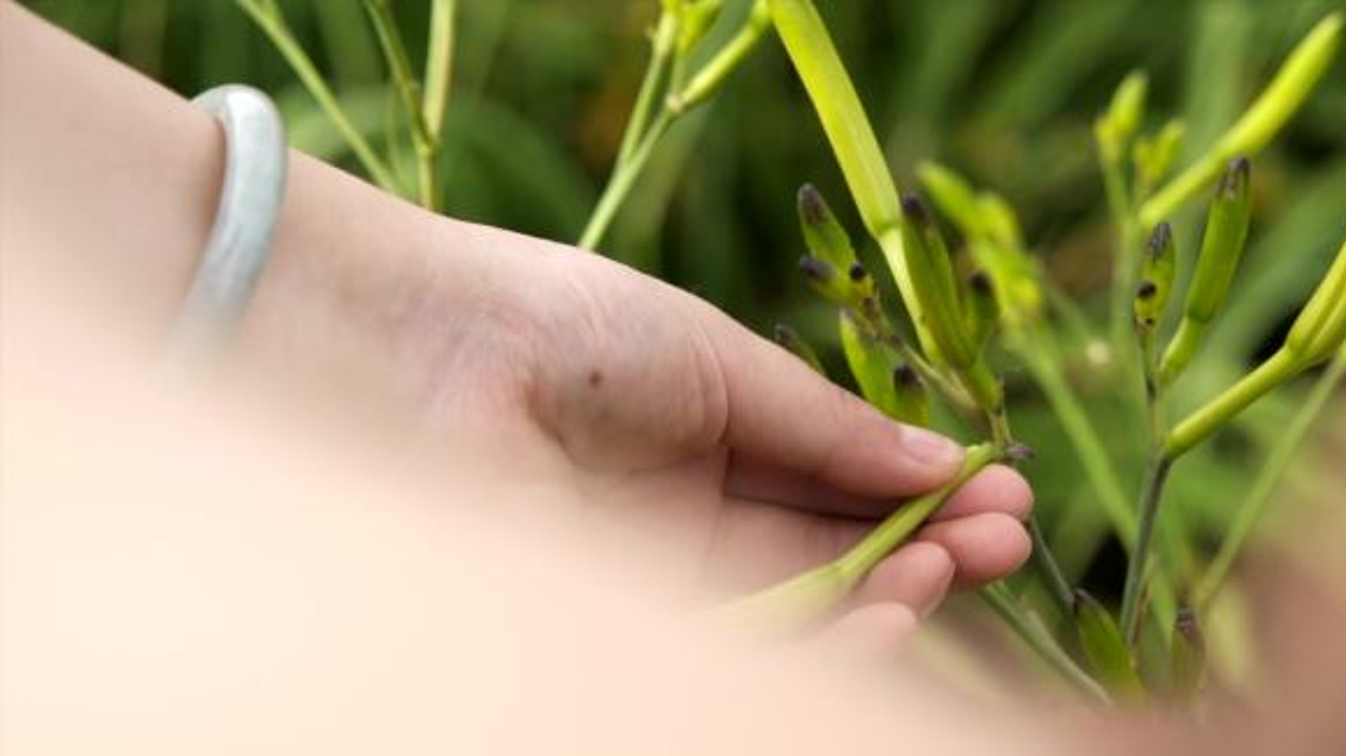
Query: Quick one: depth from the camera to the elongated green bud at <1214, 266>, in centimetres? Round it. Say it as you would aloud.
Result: Seventy-two centimetres.
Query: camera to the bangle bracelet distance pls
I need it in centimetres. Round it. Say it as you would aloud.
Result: Sixty-seven centimetres.
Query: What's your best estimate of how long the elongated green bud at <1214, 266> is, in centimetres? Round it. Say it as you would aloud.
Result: Five centimetres.
